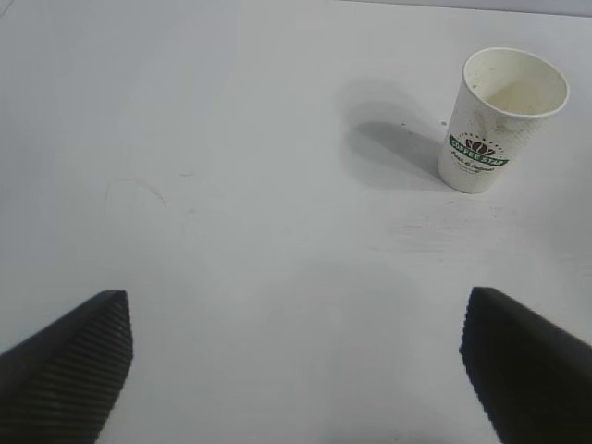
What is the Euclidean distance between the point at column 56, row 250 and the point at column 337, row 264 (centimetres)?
That's roughly 23.9 cm.

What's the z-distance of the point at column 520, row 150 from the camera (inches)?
The camera is 16.4 in from the point at column 520, row 150.

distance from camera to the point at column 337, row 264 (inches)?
Approximately 16.3 in.

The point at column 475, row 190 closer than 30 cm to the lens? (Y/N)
N

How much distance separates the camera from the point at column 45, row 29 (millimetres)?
Somewhere near 585 mm.

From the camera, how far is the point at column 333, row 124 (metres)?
Depth: 0.519 m.

